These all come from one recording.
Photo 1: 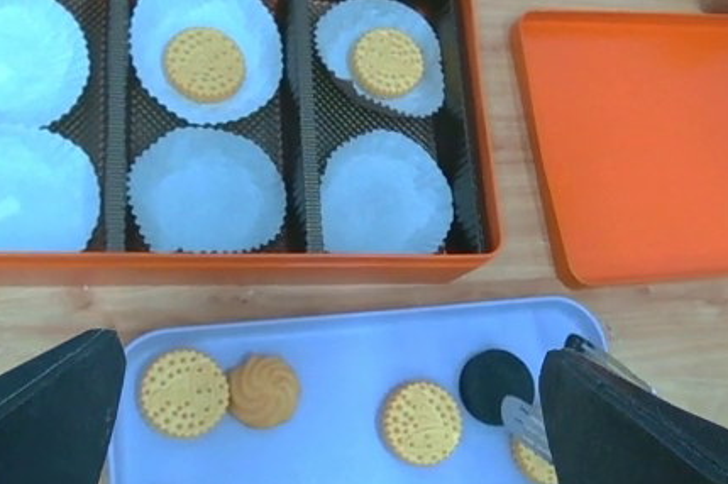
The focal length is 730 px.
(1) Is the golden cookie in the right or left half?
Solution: left
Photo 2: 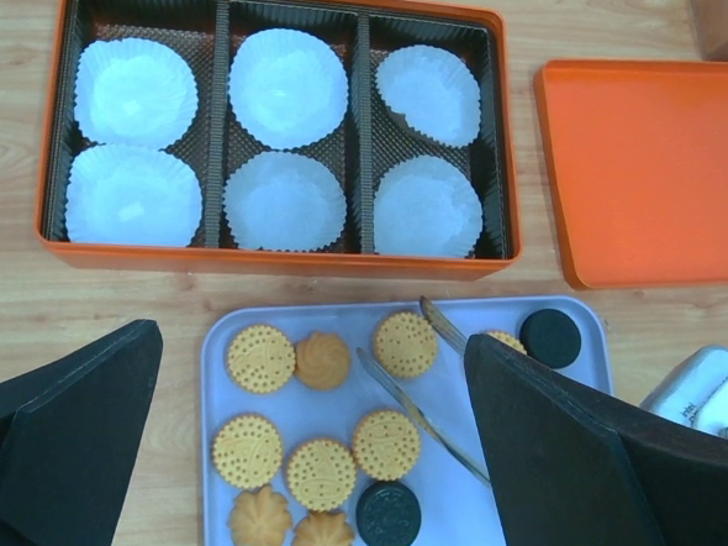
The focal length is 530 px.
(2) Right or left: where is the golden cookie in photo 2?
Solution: left
